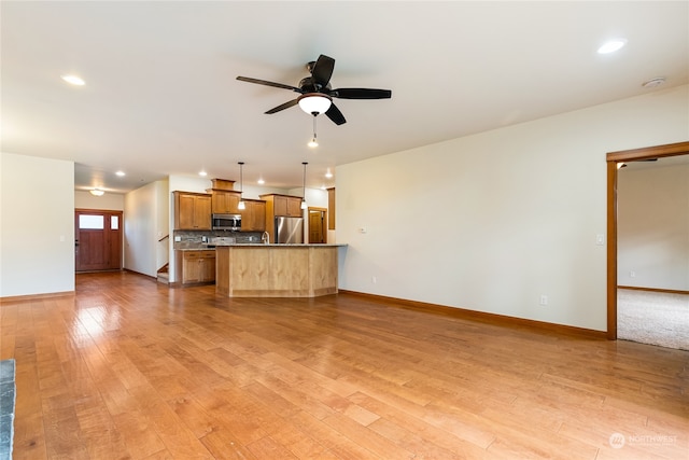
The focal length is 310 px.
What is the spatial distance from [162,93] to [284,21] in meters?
1.84

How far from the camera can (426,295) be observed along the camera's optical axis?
5.18m

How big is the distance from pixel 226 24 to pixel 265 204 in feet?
23.3

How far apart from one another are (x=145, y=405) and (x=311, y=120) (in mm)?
3379

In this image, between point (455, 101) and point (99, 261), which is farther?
point (99, 261)

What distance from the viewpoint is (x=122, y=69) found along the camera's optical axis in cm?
282

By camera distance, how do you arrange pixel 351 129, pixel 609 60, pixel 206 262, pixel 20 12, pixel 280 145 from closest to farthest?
pixel 20 12 → pixel 609 60 → pixel 351 129 → pixel 280 145 → pixel 206 262

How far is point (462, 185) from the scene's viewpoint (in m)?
4.82

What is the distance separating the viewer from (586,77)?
301cm

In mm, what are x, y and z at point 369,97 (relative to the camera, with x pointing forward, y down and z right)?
(2768, -1176, 225)

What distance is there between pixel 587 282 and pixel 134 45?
5.19 meters

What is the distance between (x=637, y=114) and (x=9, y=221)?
9.65m

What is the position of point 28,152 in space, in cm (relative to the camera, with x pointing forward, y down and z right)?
(557, -139, -565)

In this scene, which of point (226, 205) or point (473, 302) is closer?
point (473, 302)

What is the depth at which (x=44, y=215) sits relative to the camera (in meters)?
5.95

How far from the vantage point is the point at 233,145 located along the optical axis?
5.22 metres

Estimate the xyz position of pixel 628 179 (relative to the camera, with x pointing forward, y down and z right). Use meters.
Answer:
(7.29, -1.18, 6.64)

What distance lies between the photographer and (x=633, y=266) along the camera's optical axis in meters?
7.05

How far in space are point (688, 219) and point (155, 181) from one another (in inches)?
495

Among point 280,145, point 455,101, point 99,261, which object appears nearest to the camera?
point 455,101

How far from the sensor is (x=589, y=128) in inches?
147

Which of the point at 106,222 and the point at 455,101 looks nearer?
the point at 455,101

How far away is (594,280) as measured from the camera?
3686 mm
